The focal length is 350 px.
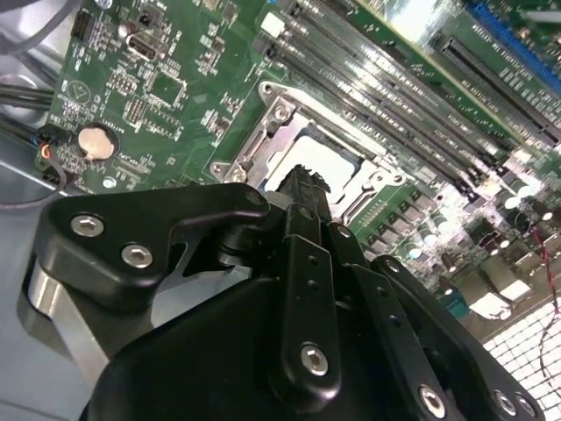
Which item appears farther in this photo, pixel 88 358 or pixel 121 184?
pixel 121 184

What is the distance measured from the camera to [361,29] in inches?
6.34

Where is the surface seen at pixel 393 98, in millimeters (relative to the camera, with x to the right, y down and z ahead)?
(61, -58, 184)

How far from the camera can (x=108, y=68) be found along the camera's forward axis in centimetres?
18.1

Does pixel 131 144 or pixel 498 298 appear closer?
pixel 131 144

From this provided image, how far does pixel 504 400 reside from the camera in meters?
0.077

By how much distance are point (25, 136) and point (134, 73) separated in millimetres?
93

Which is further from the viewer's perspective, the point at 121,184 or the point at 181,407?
the point at 121,184

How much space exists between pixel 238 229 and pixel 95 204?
41 millimetres

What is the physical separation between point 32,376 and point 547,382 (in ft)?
0.847

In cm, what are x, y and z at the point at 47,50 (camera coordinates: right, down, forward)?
(-12.8, -8.8, 19.0)

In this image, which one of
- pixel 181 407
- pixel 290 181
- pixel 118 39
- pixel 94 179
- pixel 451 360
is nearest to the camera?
pixel 181 407

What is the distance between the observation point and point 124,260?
68 millimetres

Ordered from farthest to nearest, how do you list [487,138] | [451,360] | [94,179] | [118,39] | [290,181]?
[94,179] → [487,138] → [118,39] → [290,181] → [451,360]

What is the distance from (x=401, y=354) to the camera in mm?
72

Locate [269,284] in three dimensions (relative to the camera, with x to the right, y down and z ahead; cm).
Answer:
(-0.2, 1.9, 8.5)

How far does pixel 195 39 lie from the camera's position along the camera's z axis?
0.566ft

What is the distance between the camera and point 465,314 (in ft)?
0.837

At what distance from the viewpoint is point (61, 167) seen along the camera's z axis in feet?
0.646

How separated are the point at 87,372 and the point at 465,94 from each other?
0.650 ft

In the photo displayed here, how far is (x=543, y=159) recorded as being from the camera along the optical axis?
20.3 centimetres

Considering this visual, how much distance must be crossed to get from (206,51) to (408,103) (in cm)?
10.9

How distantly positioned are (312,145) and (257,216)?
9.8cm
